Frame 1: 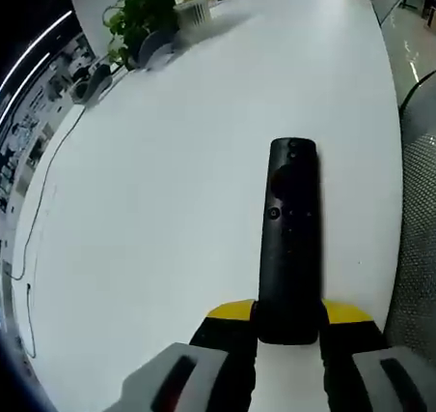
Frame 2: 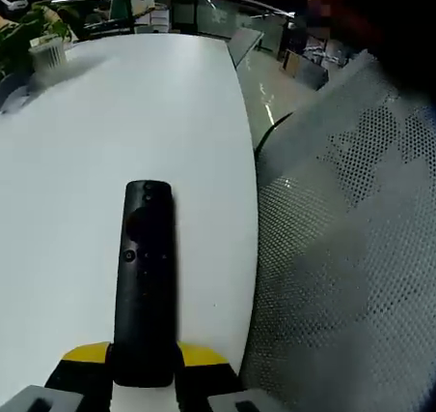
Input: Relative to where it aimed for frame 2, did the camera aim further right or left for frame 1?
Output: left
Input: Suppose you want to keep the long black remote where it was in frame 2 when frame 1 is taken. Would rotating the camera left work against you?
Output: yes
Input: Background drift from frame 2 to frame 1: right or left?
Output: right
